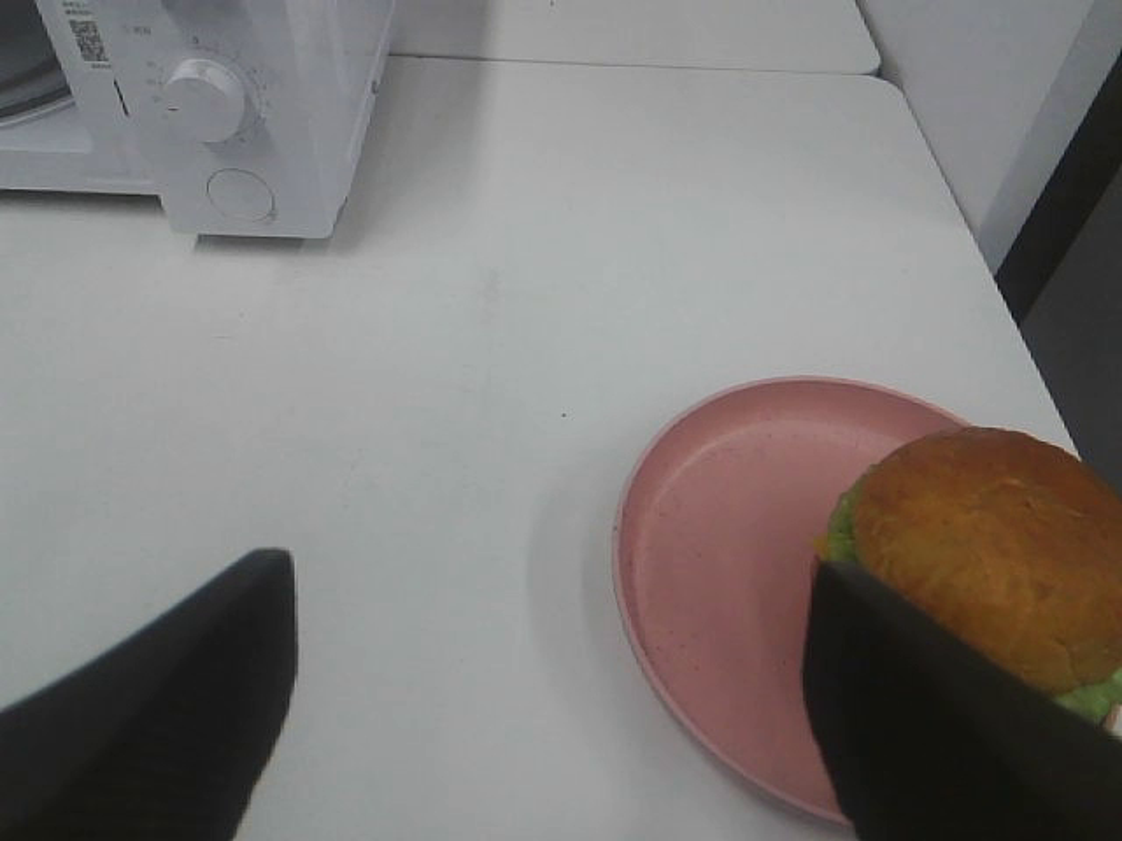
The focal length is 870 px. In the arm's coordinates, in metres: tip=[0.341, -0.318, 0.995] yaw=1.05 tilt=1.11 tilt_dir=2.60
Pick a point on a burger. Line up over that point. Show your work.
Burger: at (991, 551)
Going straight down, the gripper lands: below the image
Offset right in the image ~ 0.155 m
Offset up in the image ~ 0.103 m
Image right, in the arm's axes = (cos(yaw), sin(yaw)) = (cos(1.05), sin(1.05)) = (0.498, 0.867)
Image up, in the arm's axes = (-sin(yaw), cos(yaw)) = (-0.867, 0.498)
Move = offset right * image right + offset up * image up = 0.155 * (0.498, 0.867) + 0.103 * (-0.867, 0.498) = (-0.012, 0.186) m
New position = tip + move = (0.341, -0.318) + (-0.012, 0.186) = (0.329, -0.132) m
Distance to move = sqrt((-0.012)**2 + 0.186**2) = 0.186 m
Lined up before the move (within 0.02 m)? 0.186 >= 0.02, so no
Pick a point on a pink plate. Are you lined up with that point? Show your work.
Pink plate: at (735, 528)
Going straight down, the gripper lands: below the image
Offset right in the image ~ 0.096 m
Offset up in the image ~ 0.169 m
Image right, in the arm's axes = (cos(yaw), sin(yaw)) = (cos(1.05), sin(1.05)) = (0.498, 0.867)
Image up, in the arm's axes = (-sin(yaw), cos(yaw)) = (-0.867, 0.498)
Move = offset right * image right + offset up * image up = 0.096 * (0.498, 0.867) + 0.169 * (-0.867, 0.498) = (-0.099, 0.167) m
New position = tip + move = (0.341, -0.318) + (-0.099, 0.167) = (0.242, -0.151) m
Distance to move = sqrt((-0.099)**2 + 0.167**2) = 0.194 m
Lined up (within 0.02 m)? 0.194 >= 0.02, so no
